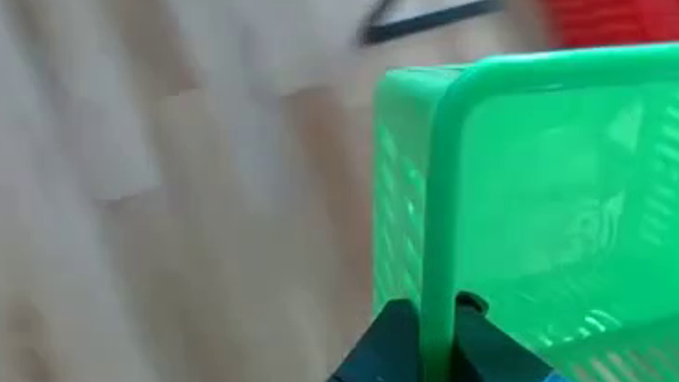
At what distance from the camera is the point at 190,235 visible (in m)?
0.363

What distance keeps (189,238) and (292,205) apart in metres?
0.068

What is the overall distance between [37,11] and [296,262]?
0.211 meters

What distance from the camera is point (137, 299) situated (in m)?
0.346

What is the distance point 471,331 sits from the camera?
0.289ft

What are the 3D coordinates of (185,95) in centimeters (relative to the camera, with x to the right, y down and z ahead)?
(-9.5, -5.9, 37.9)

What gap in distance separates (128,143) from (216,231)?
0.241ft

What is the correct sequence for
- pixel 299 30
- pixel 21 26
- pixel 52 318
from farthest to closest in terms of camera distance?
1. pixel 299 30
2. pixel 21 26
3. pixel 52 318

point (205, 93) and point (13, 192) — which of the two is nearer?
point (13, 192)

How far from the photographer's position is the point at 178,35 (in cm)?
38.5

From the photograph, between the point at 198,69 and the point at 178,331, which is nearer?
the point at 178,331

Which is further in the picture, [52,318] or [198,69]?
[198,69]

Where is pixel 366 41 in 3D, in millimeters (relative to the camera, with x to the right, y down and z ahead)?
(20, -105, 430)

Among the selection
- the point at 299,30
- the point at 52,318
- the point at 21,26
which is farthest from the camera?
the point at 299,30

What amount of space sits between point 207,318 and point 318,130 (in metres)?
0.142

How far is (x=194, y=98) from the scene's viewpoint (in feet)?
1.249

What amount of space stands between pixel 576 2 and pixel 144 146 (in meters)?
0.250

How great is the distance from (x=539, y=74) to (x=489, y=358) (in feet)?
0.127

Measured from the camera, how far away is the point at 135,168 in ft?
1.182

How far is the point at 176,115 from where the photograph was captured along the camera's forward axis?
37.5cm

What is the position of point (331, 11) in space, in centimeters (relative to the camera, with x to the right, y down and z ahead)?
(-0.5, -12.5, 42.6)

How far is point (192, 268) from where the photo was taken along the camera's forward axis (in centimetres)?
35.9

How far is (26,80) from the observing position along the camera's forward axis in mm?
350
